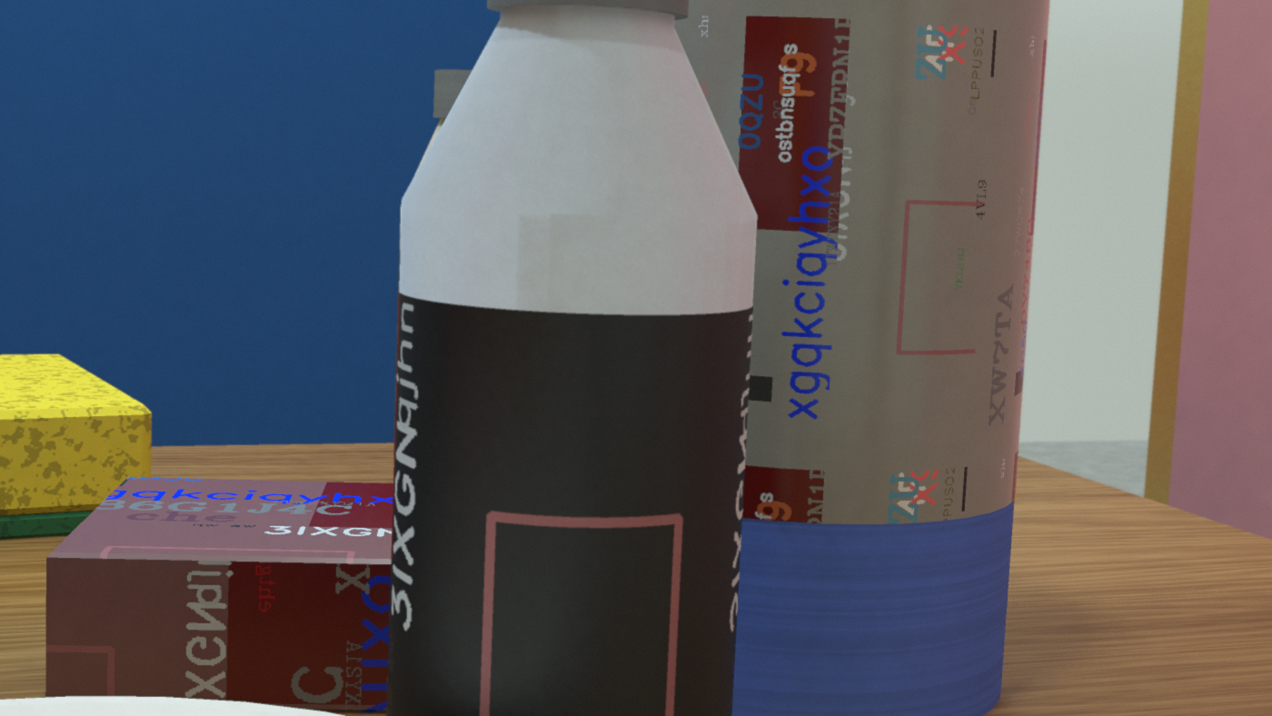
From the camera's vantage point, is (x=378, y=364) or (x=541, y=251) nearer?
(x=541, y=251)

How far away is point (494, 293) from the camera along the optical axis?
24.3 centimetres

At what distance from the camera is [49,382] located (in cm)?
49.1

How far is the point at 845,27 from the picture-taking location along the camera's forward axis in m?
0.30

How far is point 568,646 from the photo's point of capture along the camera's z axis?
24.6 centimetres

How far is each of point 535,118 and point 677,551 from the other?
0.211 feet

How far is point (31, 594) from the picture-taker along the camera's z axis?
392 millimetres

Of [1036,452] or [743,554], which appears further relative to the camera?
[1036,452]

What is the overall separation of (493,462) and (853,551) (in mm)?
92

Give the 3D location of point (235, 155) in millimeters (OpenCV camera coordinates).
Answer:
(-205, -104, 902)

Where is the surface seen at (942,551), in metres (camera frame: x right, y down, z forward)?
(0.056, 0.035, 0.320)

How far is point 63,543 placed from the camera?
0.32 meters

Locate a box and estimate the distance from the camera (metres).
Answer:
(226, 594), 0.316 metres

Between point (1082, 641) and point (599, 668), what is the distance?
7.10 inches

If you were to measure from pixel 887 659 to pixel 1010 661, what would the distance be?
6.7 cm

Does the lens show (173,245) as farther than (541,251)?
Yes

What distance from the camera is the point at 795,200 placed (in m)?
0.31

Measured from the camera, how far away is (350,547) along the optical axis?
32.6 centimetres
